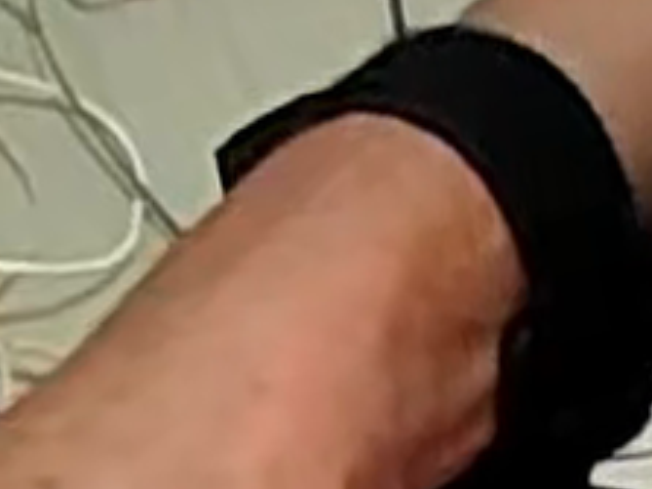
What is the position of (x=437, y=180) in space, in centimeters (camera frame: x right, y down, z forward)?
(1.4, -0.8, 29.6)

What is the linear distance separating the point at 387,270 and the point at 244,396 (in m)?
0.03

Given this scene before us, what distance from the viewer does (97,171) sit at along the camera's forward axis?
113.0 cm

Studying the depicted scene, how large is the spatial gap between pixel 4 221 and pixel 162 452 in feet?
2.74

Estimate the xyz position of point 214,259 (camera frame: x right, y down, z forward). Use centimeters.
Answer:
(-1.4, 0.2, 28.8)

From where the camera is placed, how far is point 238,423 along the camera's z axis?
26.8cm

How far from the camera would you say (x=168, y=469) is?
10.31 inches

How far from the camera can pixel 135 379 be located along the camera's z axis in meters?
0.27

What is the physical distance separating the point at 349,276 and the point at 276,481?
3.0 cm

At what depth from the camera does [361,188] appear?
29.1 centimetres

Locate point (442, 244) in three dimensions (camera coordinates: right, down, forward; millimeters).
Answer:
(15, 0, 292)

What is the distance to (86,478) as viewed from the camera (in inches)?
10.23

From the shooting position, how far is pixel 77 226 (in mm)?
1086

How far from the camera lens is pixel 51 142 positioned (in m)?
1.14

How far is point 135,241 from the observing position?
1.10 m
